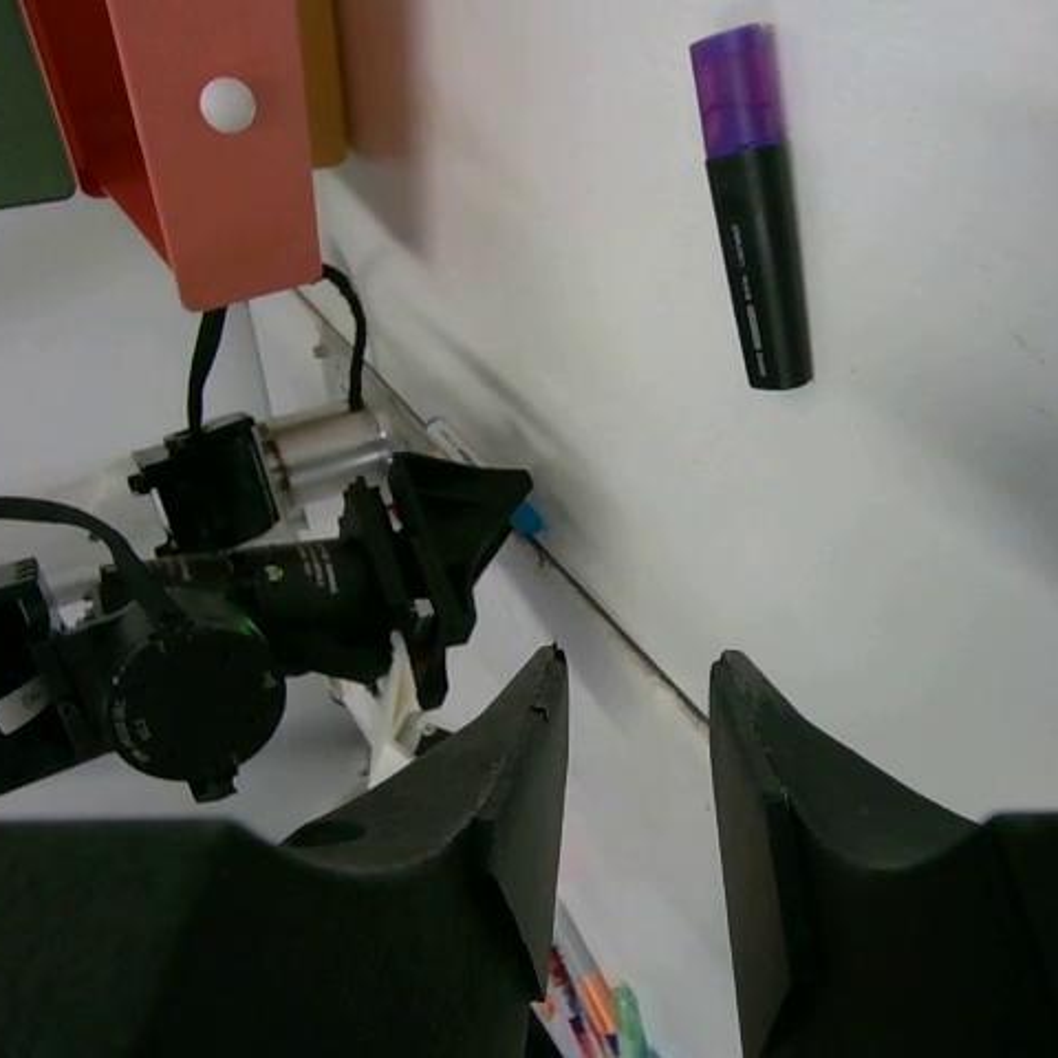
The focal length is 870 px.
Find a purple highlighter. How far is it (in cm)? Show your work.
Pixel: (735, 65)
Opposite edges: (717, 214), (794, 203)
Apparent size = √((794 − 717)² + (214 − 203)²) = 78 px
Real size ≈ 2.3 cm
Distance = focal length × real size / apparent size = 870 × 2.3 / 78 = 25.7 cm
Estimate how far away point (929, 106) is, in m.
0.215
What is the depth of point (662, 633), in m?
0.414
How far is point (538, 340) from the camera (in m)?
0.415
